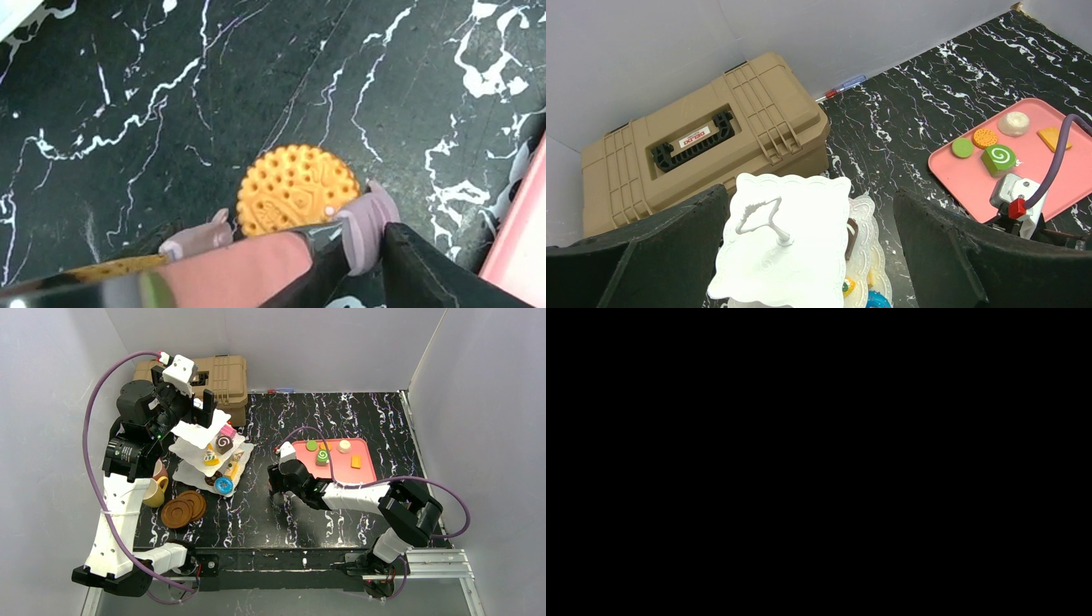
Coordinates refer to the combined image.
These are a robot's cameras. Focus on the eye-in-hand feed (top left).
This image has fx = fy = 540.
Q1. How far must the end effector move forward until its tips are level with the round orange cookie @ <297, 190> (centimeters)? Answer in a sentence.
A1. Ignoring sideways offset, the round orange cookie @ <297, 190> is ahead of the fingertips along the gripper's pointing direction by 4.2 cm.

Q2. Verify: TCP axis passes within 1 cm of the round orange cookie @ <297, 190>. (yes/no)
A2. No

